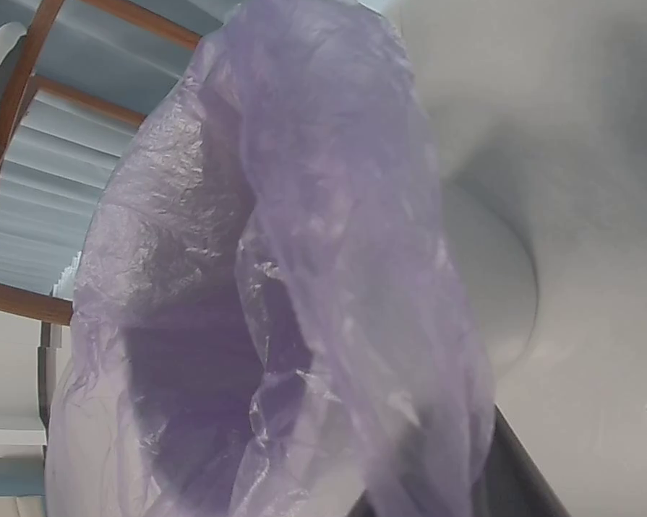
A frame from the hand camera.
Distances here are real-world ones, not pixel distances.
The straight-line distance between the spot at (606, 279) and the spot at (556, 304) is 0.047 m.
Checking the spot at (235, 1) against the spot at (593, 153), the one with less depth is the spot at (593, 153).
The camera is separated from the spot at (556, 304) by 0.273 m.
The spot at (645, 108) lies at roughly 0.222 m from the camera.
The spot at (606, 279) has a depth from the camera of 0.242 m.
